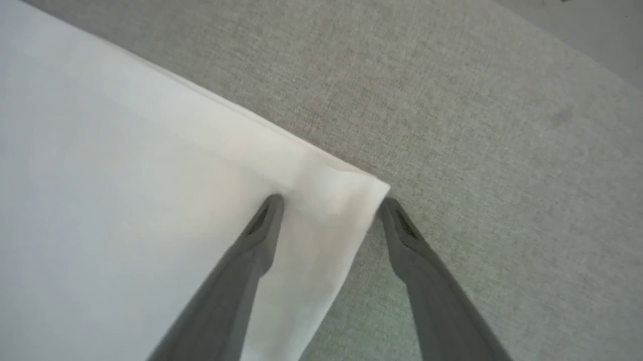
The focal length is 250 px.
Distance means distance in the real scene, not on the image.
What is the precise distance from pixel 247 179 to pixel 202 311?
0.204 feet

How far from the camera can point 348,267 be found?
0.11 m

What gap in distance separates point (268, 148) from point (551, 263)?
145 millimetres

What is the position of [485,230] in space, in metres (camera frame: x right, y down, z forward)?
(0.077, 0.025, 0.114)

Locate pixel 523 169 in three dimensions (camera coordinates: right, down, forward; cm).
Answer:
(9.7, -0.4, 11.5)

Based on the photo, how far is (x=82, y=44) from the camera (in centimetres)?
11.3

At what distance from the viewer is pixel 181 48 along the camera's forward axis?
0.11m

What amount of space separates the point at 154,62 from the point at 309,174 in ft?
0.30

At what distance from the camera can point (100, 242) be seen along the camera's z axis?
0.359ft

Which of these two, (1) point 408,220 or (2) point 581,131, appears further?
(2) point 581,131

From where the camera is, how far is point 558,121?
0.377 feet

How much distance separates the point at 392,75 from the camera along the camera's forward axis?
0.377ft

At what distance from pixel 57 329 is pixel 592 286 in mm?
256

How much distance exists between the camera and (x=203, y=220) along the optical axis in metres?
0.11

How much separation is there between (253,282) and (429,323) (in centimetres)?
5.1

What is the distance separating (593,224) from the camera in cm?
11.3

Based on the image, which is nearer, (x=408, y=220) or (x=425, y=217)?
(x=408, y=220)

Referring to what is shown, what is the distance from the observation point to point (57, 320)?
107 millimetres

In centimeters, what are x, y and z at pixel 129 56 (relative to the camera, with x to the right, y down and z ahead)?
(-9.0, -5.8, 11.3)

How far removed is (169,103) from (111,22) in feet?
0.17
